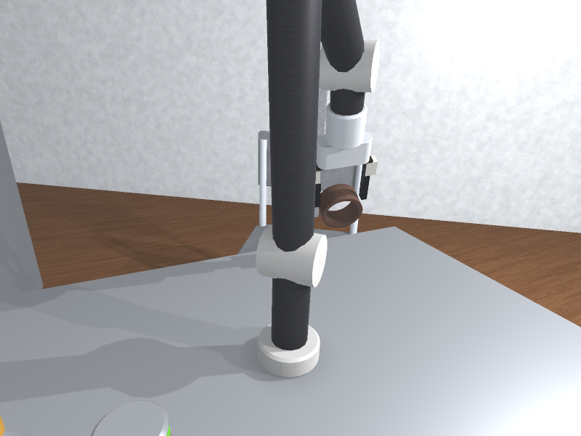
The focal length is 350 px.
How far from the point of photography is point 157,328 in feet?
2.019

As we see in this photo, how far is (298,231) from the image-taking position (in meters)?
0.451

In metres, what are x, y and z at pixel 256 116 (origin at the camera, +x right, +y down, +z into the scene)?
(-0.273, -0.820, 2.832)

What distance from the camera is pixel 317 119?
0.406 metres

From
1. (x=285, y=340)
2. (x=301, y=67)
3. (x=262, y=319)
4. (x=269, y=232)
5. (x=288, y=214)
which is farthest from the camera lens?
(x=262, y=319)

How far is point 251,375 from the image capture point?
0.525 metres

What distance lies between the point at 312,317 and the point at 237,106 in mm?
2472

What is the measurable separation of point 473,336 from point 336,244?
0.411m

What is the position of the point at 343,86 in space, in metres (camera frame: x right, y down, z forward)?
(0.082, -0.204, 0.546)

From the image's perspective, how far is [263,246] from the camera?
476 mm

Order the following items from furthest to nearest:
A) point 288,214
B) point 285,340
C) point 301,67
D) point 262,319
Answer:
point 262,319 → point 285,340 → point 288,214 → point 301,67

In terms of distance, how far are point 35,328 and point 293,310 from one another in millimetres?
459

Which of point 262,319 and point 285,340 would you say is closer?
point 285,340

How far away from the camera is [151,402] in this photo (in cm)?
33.6

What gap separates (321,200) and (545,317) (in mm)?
496

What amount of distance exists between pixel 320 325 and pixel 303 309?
0.147 metres

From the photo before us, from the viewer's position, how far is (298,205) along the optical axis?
0.434 metres

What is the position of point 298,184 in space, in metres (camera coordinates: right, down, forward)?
(0.009, -0.040, 0.421)

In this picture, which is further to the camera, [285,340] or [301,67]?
[285,340]

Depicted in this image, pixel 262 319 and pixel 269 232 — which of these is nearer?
pixel 269 232

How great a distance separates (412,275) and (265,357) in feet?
1.439

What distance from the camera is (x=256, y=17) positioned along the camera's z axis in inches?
101.32

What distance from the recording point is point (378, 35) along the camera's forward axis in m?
2.490
